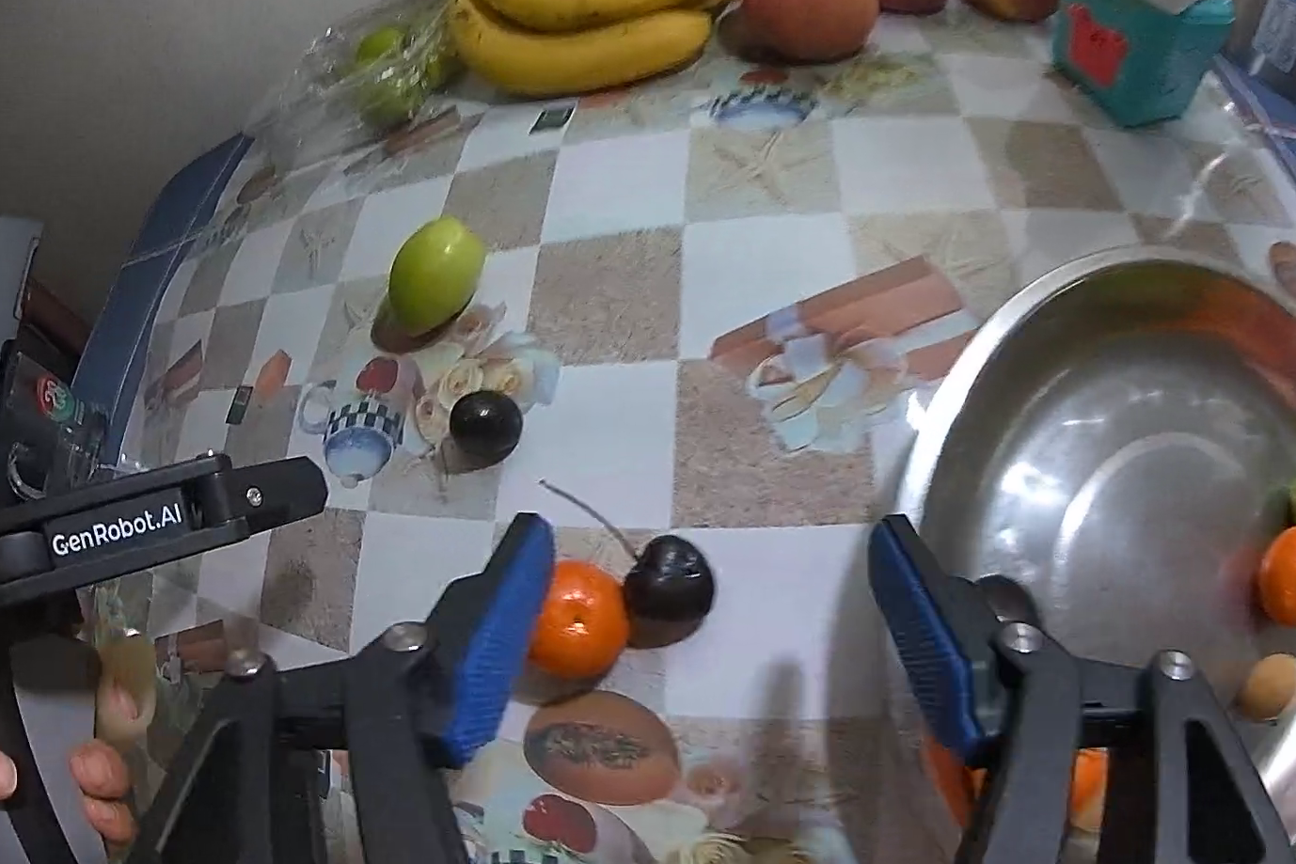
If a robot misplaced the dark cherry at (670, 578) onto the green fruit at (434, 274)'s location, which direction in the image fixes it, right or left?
Right
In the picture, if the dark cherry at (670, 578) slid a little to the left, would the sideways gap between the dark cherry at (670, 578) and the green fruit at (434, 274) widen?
No
